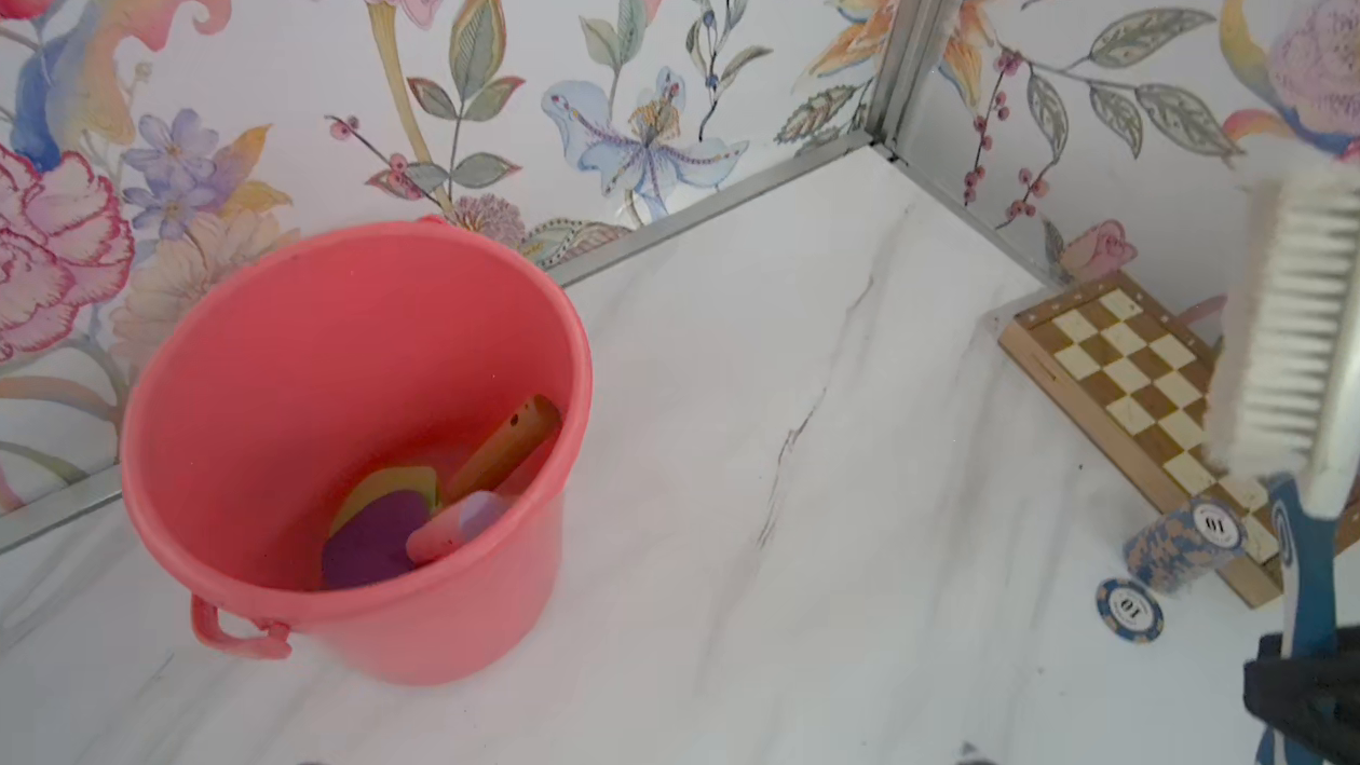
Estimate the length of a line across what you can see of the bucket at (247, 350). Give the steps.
Real size ≈ 20.4 cm
Opposite edges: (134, 401), (569, 479)
Size in pixels = sqrt((569 - 134)^2 + (479 - 401)^2) = 442 px
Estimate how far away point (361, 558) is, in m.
0.443
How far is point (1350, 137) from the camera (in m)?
0.490
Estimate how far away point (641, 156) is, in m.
0.662
